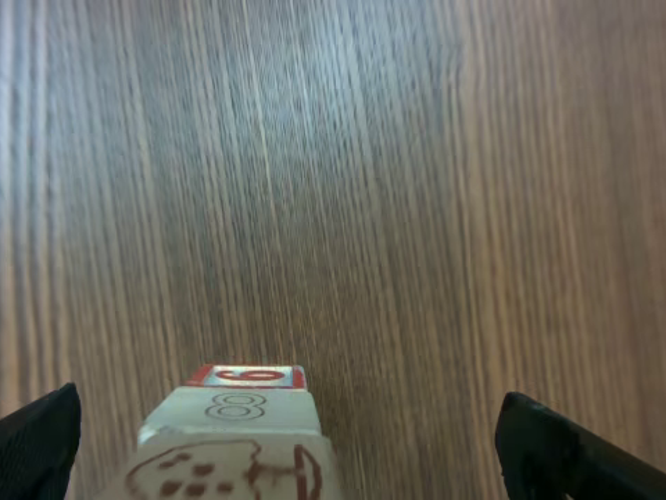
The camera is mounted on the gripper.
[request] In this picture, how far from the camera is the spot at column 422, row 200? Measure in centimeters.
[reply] 14.1
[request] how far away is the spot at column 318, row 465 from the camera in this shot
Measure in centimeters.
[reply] 6.1
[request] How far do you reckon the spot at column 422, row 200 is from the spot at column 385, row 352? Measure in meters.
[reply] 0.047
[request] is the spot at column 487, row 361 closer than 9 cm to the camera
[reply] No
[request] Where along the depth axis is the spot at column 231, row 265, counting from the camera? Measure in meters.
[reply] 0.133
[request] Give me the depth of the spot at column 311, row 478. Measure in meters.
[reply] 0.058
